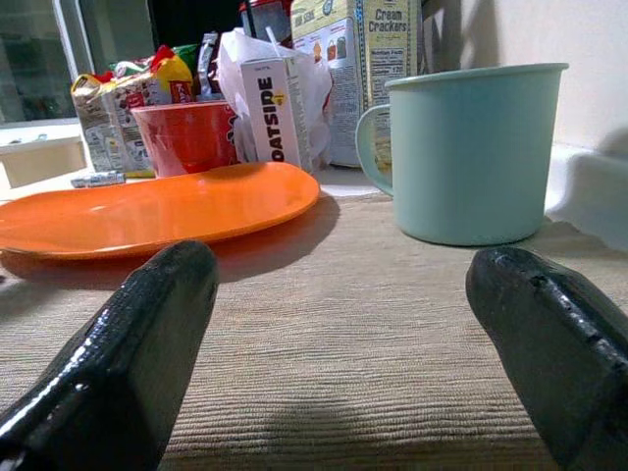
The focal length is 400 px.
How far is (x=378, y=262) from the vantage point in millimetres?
185

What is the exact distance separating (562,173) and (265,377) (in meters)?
0.219

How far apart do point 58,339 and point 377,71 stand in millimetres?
351

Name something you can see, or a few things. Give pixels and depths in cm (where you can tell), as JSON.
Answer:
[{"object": "plate", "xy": [158, 211]}, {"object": "mug", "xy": [472, 151], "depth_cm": 17.9}]

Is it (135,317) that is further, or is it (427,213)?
(427,213)

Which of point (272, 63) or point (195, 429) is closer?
point (195, 429)

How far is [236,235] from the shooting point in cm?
19.2

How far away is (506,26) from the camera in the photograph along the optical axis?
0.324 m

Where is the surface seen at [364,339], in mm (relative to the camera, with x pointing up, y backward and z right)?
(-35, -127, 16)

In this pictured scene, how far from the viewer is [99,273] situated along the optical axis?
195 millimetres

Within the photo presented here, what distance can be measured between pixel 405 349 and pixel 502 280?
4.5 centimetres

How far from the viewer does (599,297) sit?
67mm

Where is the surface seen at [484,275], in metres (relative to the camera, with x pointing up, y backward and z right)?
(-0.011, -0.092, 0.040)

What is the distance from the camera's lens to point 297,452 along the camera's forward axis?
9.1 cm

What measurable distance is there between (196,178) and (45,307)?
0.235m

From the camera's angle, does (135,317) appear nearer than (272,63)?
Yes

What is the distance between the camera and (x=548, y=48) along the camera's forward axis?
0.873 feet

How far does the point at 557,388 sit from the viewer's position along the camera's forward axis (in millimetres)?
69
